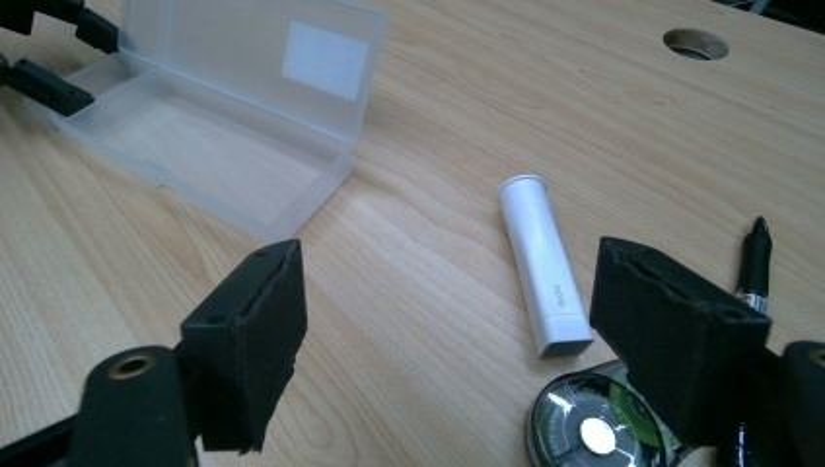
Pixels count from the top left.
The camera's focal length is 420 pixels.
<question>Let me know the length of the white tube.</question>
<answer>9.0cm</answer>
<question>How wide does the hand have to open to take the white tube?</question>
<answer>2.3cm</answer>
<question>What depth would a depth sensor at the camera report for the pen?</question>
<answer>20.5cm</answer>
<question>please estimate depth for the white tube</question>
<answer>18.9cm</answer>
